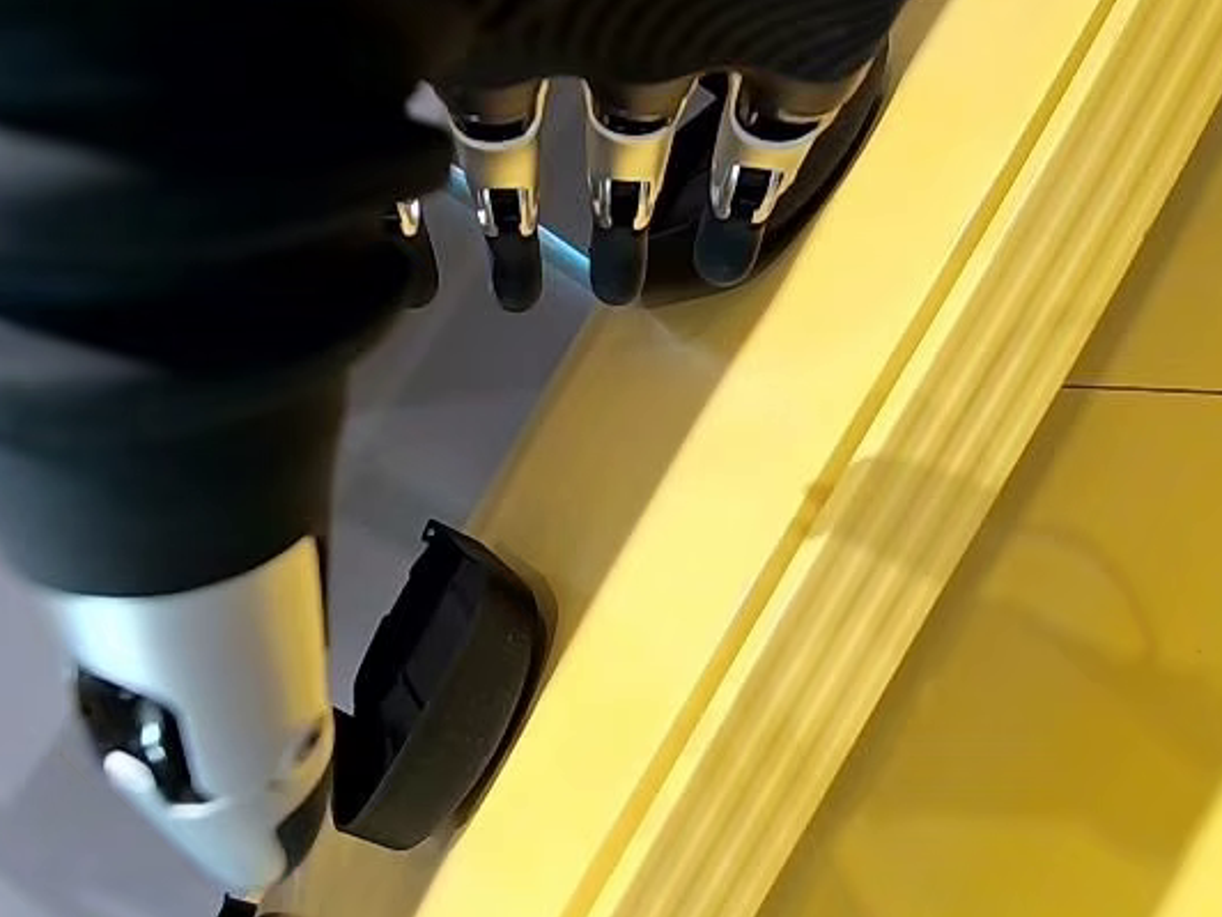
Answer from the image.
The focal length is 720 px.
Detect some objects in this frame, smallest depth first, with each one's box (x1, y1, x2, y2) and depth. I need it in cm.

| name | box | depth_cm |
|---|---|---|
| black round object | [487, 232, 542, 313] | 18.4 |
| black round object | [588, 223, 648, 306] | 18.6 |

